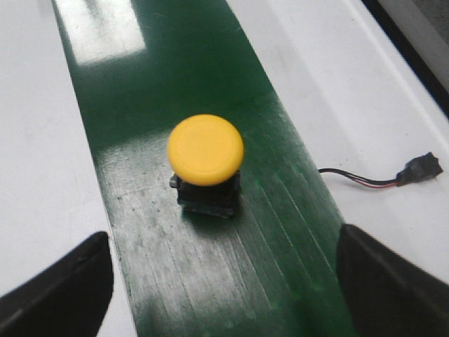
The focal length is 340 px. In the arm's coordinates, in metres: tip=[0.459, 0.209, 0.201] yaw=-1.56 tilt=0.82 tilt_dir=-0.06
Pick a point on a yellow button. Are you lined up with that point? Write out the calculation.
Yellow button: at (205, 143)
Going straight down, the gripper lands at: (217, 289)
Offset right in the image ≈ -0.009 m
Offset up in the image ≈ 0.057 m
Image right, in the arm's axes = (cos(yaw), sin(yaw)) = (cos(-1.56), sin(-1.56)) = (0.011, -1.000)
Image up, in the arm's axes = (-sin(yaw), cos(yaw)) = (1.000, 0.011)
Move = offset right × image right + offset up × image up = -0.009 × (0.011, -1.000) + 0.057 × (1.000, 0.011) = (0.057, 0.010) m
Target = tip + move = (0.459, 0.209) + (0.057, 0.010) = (0.516, 0.219) m
Distance to move = √(0.057² + 0.010²) = 0.058 m
Lined up (within 0.02 m)? 0.058 ≥ 0.02, so no
